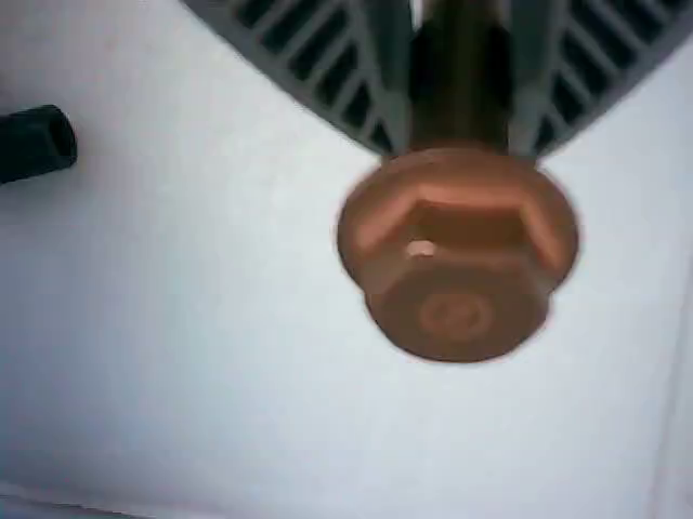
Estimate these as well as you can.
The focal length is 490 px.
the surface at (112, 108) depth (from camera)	27.0 centimeters
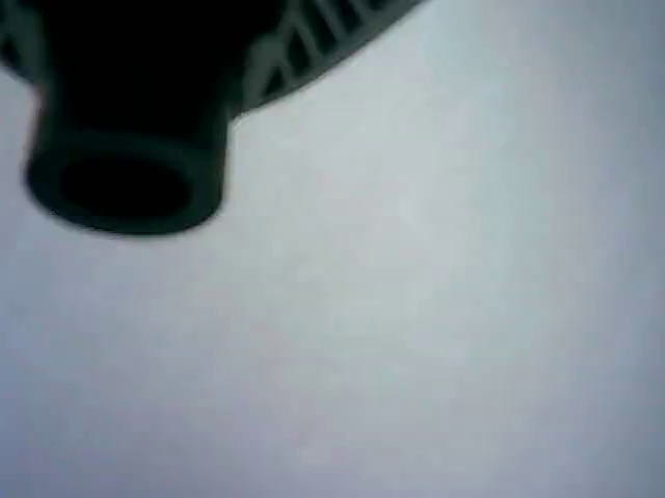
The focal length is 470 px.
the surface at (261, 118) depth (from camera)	26.7 centimeters
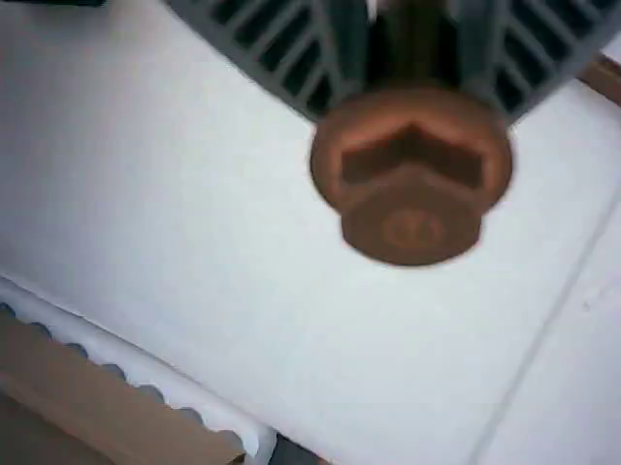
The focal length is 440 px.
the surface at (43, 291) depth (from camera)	24.6 centimeters
